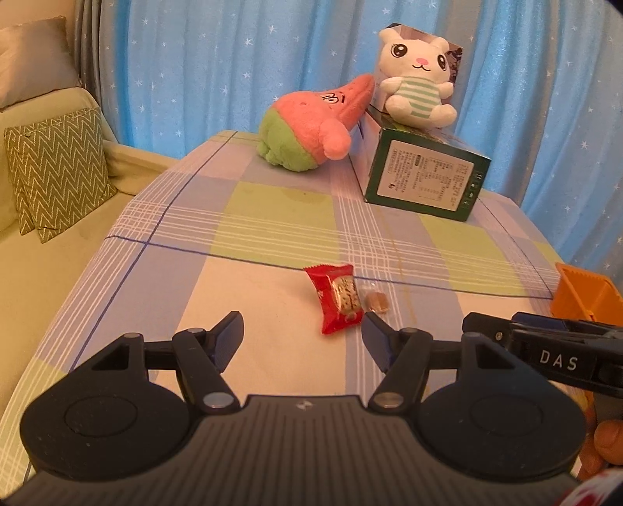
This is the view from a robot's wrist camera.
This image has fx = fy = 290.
### depth of the surface at column 217, row 81
In centimetres, please. A rough figure will do.
Roughly 80 cm

### Figure out the depth difference between the surface at column 491, row 90 and the closer surface at column 382, row 46
In centimetres, please. A rough figure will do.
Roughly 19 cm

### Using depth, how far is the surface at column 321, row 392 from the surface at column 491, row 90? In centimetres, please. A rough figure will do.
Roughly 83 cm

### Measure how far the surface at column 479, row 258 and the surface at column 449, row 56 are from each other. In centimetres, please. A rough figure will do.
Roughly 38 cm

### Estimate the distance from the camera to the surface at column 449, row 56. In centimetres, please. A rough figure will do.
Roughly 41 cm

### distance camera the surface at column 179, row 359
In centimetres, please. A rough figure will do.
Roughly 8 cm

### Where along the depth axis is the surface at column 321, row 392, counting from the camera? In centimetres, please. A rough figure will do.
Roughly 21 cm

